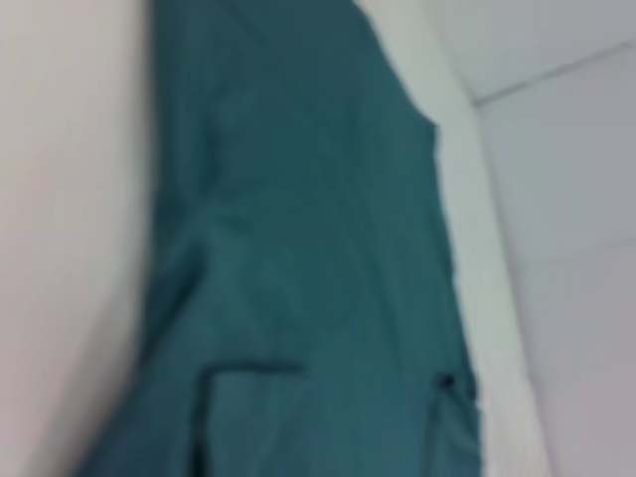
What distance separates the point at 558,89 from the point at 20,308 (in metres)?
1.168

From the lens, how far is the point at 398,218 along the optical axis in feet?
1.913

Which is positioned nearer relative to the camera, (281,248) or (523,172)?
(281,248)

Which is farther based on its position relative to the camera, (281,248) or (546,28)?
(546,28)

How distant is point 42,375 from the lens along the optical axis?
0.208 m

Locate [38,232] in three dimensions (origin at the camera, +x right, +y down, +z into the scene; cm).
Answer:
(-10.0, -0.4, 22.3)

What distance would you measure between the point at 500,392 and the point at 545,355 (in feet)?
0.876

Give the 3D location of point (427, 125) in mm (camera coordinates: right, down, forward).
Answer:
(150, -151, 782)

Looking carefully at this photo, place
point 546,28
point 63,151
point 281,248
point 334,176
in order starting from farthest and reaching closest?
point 546,28 > point 334,176 > point 281,248 > point 63,151

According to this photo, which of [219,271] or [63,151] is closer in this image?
[63,151]

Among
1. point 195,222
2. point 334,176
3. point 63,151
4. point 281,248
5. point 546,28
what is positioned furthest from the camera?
point 546,28

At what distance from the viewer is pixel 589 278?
38.50 inches

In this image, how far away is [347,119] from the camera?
21.27 inches

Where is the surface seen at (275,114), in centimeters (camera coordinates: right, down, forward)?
(-2.4, -8.8, 41.5)

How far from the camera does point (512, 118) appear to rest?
1.208m

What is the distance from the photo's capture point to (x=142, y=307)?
257 millimetres

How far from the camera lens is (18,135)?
0.229m

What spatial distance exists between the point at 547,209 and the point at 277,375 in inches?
34.82

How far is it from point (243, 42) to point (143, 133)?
14.3 cm

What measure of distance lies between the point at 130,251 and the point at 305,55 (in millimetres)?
290

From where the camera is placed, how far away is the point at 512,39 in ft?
3.620

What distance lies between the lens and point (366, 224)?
50.6cm

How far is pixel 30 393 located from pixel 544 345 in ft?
2.969
